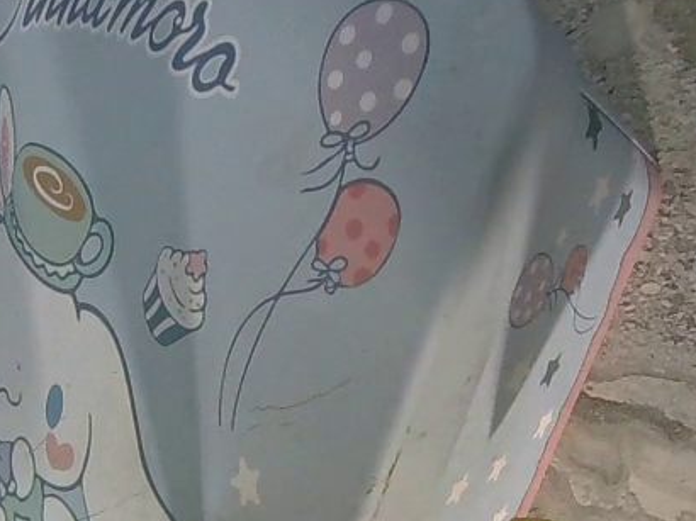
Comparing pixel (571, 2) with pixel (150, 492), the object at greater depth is pixel (571, 2).
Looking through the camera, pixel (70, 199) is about 4.6 inches away.
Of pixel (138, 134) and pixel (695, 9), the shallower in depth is pixel (138, 134).
